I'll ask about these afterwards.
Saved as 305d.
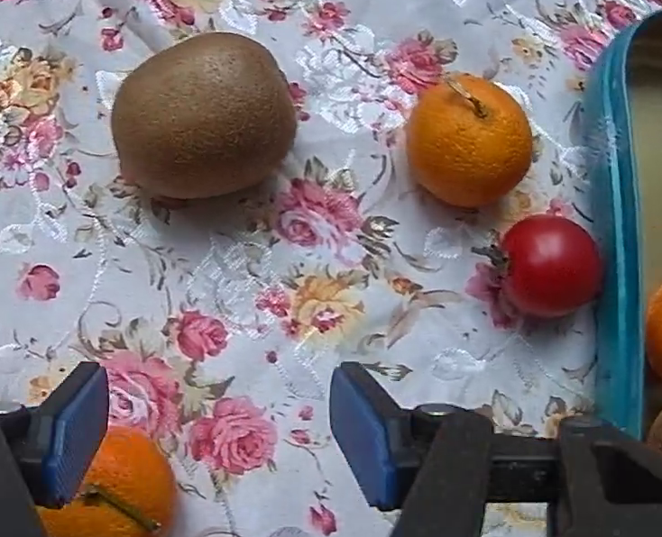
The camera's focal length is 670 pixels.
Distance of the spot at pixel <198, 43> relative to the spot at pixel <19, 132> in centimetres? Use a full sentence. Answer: The spot at pixel <198, 43> lies at a distance from the spot at pixel <19, 132> of about 8.1cm.
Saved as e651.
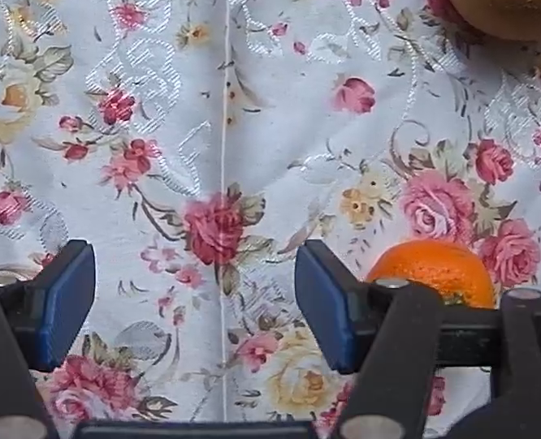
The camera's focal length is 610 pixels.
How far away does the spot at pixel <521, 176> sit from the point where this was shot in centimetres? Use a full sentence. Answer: The spot at pixel <521, 176> lies at roughly 21.3cm from the camera.
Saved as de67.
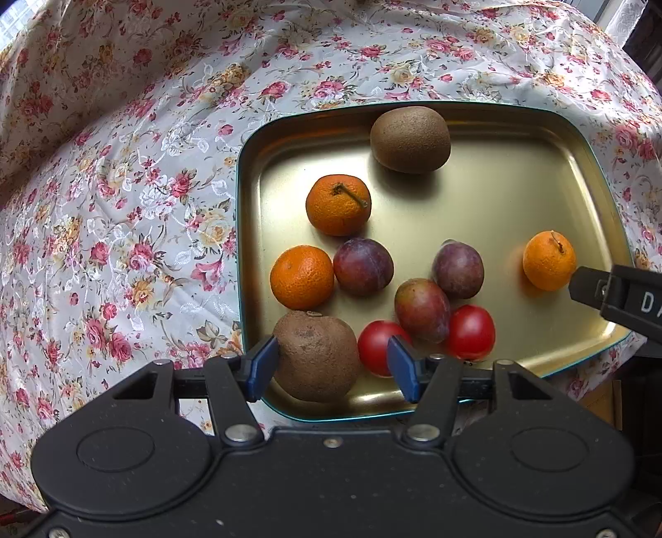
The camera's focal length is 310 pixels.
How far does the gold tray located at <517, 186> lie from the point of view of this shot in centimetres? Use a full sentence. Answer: From the lens, the gold tray located at <517, 186> is about 21.8cm away.
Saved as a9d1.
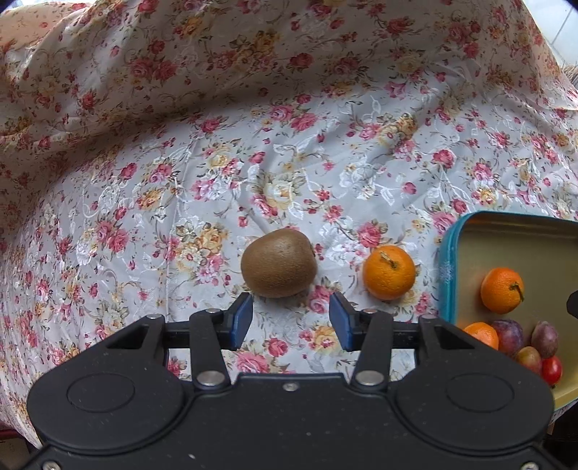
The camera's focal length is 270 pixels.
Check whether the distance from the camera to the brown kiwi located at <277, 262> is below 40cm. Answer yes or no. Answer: Yes.
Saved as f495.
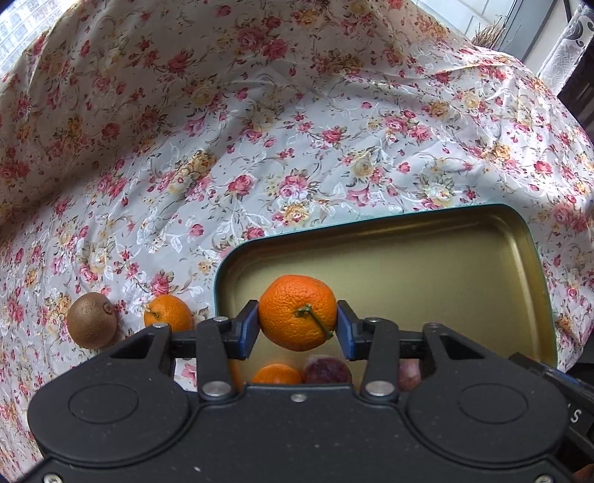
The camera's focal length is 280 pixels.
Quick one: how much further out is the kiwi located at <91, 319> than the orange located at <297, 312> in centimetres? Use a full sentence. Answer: The distance from the camera to the kiwi located at <91, 319> minus the distance to the orange located at <297, 312> comes out to 5.7cm.
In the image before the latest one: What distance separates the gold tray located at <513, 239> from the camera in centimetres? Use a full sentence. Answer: From the lens, the gold tray located at <513, 239> is about 21.3cm away.
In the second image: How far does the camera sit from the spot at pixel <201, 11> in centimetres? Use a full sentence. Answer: Looking through the camera, the spot at pixel <201, 11> is about 19.7cm away.
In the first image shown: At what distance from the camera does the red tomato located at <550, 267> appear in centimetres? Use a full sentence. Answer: The distance between the lens and the red tomato located at <550, 267> is 20.7cm.
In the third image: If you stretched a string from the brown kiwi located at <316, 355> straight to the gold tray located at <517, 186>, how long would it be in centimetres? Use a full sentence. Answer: Measured in 3D, the distance from the brown kiwi located at <316, 355> to the gold tray located at <517, 186> is 20.7cm.
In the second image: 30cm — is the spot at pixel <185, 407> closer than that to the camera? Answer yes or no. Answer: Yes.
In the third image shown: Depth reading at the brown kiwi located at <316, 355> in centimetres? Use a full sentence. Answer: The distance between the lens and the brown kiwi located at <316, 355> is 15.5cm.
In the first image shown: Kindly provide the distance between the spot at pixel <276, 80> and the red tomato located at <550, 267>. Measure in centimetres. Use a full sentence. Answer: A straight line from the spot at pixel <276, 80> to the red tomato located at <550, 267> would be 10.3cm long.
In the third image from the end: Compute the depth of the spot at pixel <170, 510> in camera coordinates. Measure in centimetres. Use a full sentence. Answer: The range from the camera to the spot at pixel <170, 510> is 3.5cm.
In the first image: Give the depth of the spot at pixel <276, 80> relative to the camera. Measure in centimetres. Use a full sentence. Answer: The spot at pixel <276, 80> appears at a camera distance of 19.8cm.
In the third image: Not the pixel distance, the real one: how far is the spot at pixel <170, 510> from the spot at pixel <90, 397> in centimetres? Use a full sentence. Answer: From the spot at pixel <170, 510> to the spot at pixel <90, 397> it is 26.0cm.
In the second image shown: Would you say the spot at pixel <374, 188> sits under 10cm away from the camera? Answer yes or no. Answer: No.
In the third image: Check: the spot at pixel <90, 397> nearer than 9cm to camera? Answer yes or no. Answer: No.
